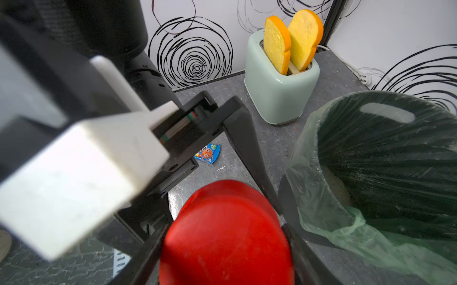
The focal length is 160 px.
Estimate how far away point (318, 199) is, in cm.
18.1
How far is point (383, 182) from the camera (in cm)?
27.1
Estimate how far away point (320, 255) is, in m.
0.346
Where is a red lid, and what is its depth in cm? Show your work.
Position in the image: (226, 244)
Edges: (167, 232), (282, 232)
Span in pixels = 282 - 167 = 115 px
Actual span ≈ 5.6 cm
Depth = focal length × actual span / span in pixels = 160 × 5.6 / 115 = 7.8 cm
